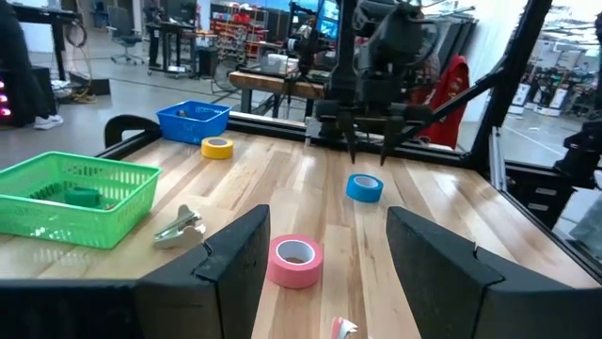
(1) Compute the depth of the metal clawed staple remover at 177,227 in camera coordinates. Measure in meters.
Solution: Approx. 0.360 meters.
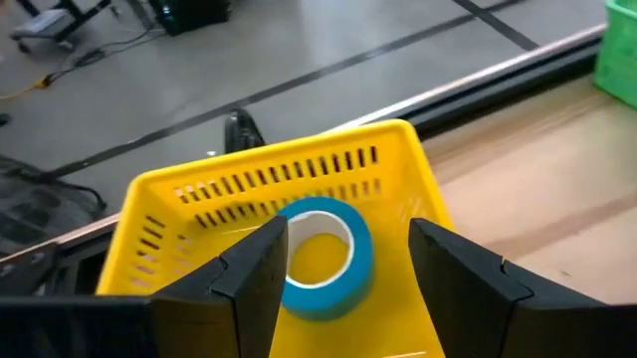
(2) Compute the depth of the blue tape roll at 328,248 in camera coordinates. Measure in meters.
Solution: Approx. 0.192 meters.
